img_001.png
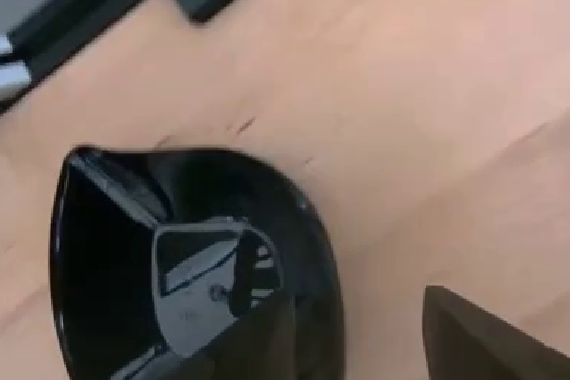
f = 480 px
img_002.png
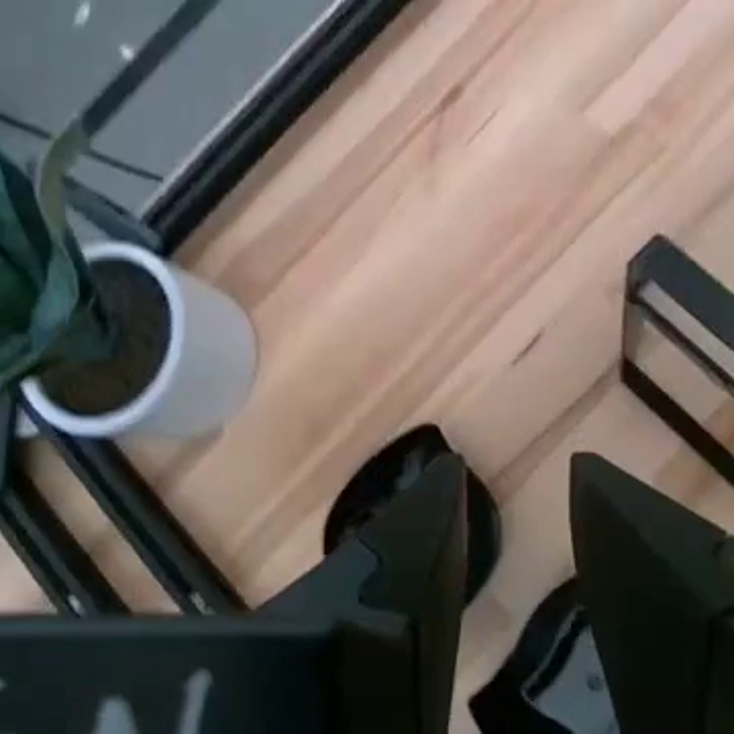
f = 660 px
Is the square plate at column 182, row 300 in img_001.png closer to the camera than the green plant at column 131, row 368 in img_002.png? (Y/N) Y
